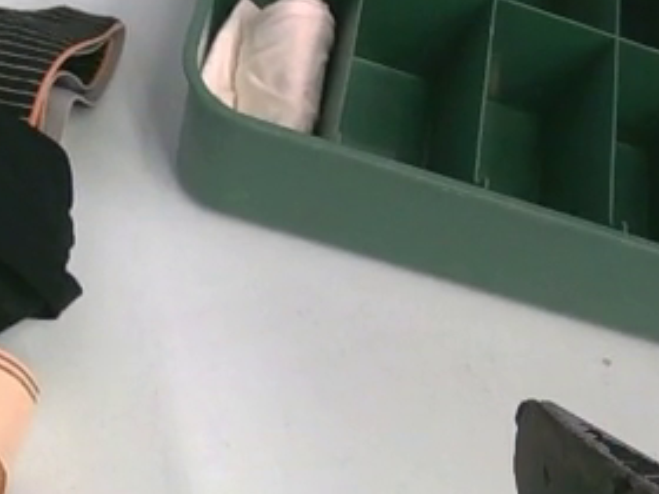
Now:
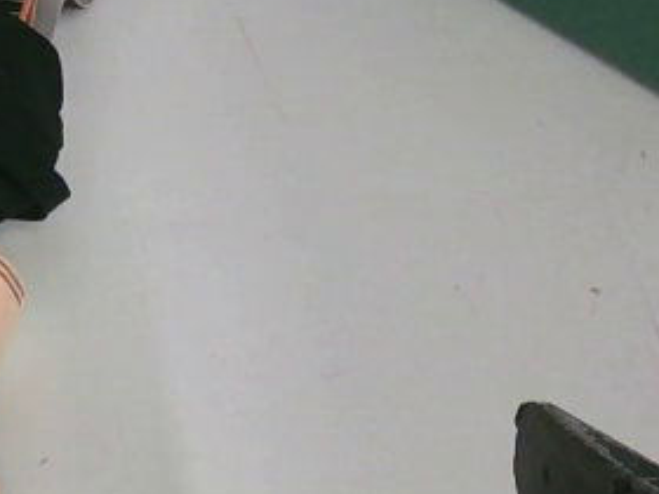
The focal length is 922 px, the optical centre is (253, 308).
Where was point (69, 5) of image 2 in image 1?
[77, 106]
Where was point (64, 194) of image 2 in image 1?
[76, 292]
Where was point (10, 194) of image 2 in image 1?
[23, 297]
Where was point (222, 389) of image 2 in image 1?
[237, 478]
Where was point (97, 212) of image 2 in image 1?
[109, 306]
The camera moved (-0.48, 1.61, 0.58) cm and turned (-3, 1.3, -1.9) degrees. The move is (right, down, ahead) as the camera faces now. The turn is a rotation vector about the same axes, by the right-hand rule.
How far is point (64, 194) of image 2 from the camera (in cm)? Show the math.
Same point in image 1: (76, 292)
Lens distortion: small
Without the rotation = (76, 292) rotated by (3, -1.3, 1.9) degrees = (55, 237)
Parallax in y = 237 - 194 = 43 px
Pixels from centre = 237 - 308 = -71 px
Depth = (focal length * move down - pixels from centre * move ahead) / parallax = (922 * 1.61 - (-71) * 0.58) / 43 = (1484.42 - (-41.18)) / 43 = 1525.6 / 43 = 35.5 cm
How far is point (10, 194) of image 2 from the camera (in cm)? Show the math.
Same point in image 1: (23, 297)
Lens distortion: small
Without the rotation = (23, 297) rotated by (3, -1.3, 1.9) degrees = (1, 240)
Parallax in y = 240 - 194 = 46 px
Pixels from centre = 240 - 308 = -68 px
Depth = (focal length * move down - pixels from centre * move ahead) / parallax = (922 * 1.61 - (-68) * 0.58) / 46 = (1484.42 - (-39.44)) / 46 = 1523.86 / 46 = 33.1 cm
